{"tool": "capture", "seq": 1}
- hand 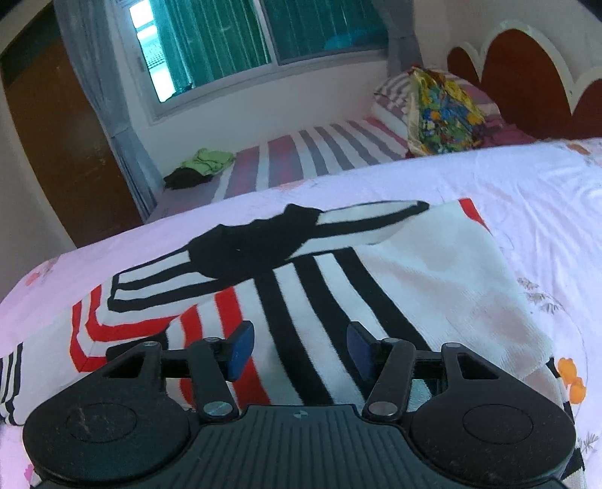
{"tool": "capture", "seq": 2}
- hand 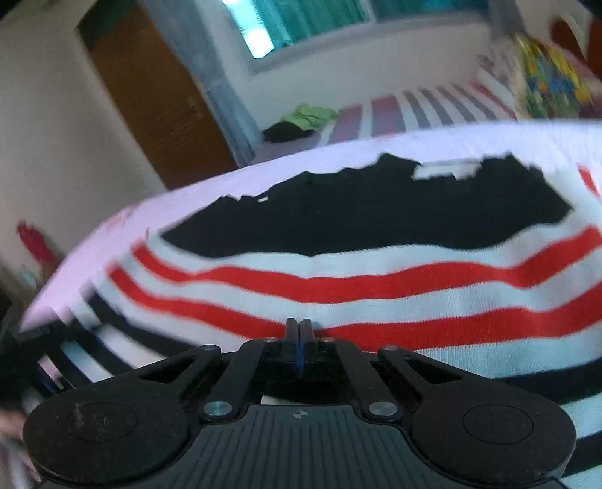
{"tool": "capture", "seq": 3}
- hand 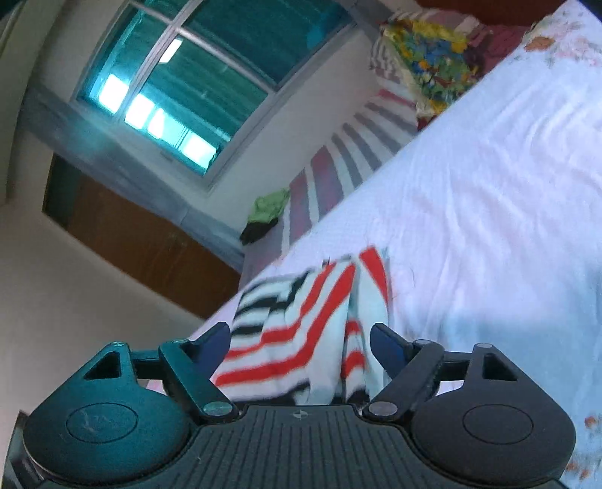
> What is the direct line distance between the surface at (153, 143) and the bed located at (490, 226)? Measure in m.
2.226
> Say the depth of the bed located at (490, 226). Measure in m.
0.210
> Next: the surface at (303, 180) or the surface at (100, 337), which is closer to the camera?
surface at (303, 180)
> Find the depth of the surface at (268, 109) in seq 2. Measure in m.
1.742
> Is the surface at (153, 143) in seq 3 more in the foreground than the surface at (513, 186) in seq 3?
Nope.
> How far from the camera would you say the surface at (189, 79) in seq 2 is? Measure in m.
1.627
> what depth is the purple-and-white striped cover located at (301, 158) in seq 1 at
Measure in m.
1.319
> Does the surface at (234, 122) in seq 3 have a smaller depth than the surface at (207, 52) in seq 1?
Nope.
